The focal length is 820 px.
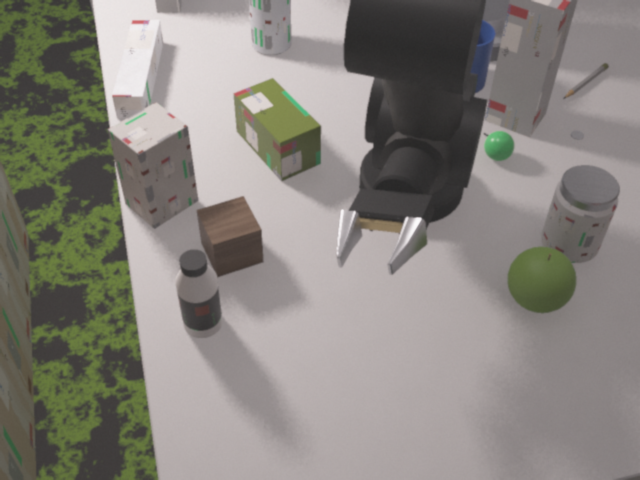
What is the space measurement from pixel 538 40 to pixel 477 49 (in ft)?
0.430

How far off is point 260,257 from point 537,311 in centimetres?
34.7

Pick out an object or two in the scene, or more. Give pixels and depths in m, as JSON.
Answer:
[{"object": "box", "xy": [154, 164], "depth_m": 1.015}, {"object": "jar", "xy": [581, 212], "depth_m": 0.986}]

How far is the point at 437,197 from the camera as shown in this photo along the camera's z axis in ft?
3.551

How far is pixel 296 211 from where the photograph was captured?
1.111m

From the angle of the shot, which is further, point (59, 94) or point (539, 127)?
point (59, 94)

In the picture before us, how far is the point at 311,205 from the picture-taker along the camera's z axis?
1119 millimetres

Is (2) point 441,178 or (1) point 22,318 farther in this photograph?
(1) point 22,318

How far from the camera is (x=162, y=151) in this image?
1012 millimetres

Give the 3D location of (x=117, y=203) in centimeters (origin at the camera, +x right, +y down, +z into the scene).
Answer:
(-51.3, -9.2, 207.7)

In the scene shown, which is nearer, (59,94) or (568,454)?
(568,454)

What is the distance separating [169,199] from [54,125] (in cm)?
134.0

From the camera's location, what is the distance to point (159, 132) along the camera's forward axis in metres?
1.011

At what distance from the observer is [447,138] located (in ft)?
3.117

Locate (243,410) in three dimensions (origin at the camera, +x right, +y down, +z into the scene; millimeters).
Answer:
(-85, 189, 909)

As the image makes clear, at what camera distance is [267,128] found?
43.79 inches

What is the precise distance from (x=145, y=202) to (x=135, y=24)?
1.331 feet

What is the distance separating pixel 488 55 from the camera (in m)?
1.240
